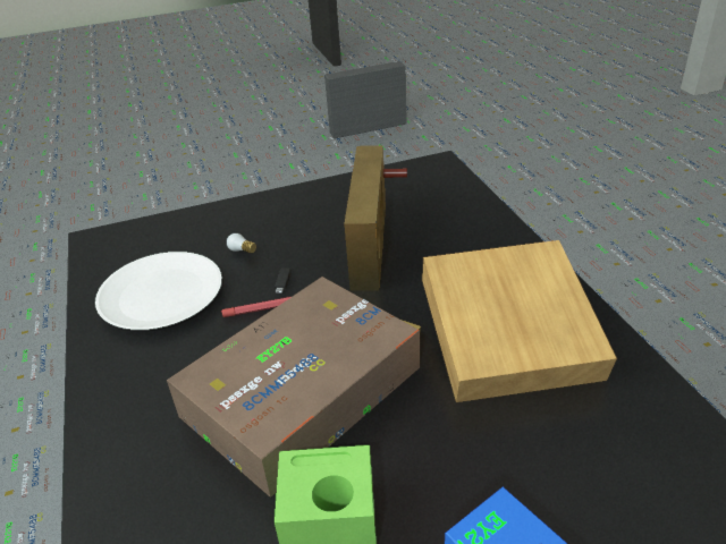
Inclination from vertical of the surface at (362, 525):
0 deg
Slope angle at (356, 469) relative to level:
0 deg
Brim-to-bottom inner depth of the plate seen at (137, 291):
0.009m
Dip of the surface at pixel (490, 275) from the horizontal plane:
11 deg
